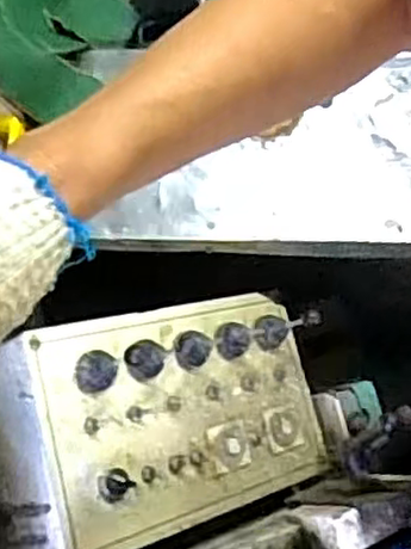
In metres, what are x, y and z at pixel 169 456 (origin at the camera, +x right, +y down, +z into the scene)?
(-0.034, 0.181, 0.834)

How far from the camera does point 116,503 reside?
789 mm

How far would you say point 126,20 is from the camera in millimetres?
931

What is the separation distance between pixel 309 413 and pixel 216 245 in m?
0.231

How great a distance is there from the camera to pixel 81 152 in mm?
339

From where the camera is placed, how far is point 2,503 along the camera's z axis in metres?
0.841

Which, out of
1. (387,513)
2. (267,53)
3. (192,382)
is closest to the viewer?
(267,53)

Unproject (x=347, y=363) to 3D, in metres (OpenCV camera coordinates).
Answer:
(0.272, 0.168, 1.525)

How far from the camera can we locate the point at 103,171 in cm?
33.9

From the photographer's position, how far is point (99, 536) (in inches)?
30.42

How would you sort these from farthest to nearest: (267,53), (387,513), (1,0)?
(1,0) > (387,513) > (267,53)

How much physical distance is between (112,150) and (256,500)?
633mm

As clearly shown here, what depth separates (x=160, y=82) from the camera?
36.2 cm

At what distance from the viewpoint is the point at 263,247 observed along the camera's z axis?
90.8 cm

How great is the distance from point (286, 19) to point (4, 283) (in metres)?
0.189

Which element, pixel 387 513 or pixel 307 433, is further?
pixel 307 433

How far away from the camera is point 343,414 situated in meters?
0.954

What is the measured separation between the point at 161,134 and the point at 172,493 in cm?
54.5

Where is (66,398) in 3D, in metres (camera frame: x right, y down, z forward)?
(-0.131, 0.115, 0.788)

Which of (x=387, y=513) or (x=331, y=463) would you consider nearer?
(x=387, y=513)

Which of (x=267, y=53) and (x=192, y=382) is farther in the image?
(x=192, y=382)

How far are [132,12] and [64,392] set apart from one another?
1.470ft

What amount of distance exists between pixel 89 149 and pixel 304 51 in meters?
0.125
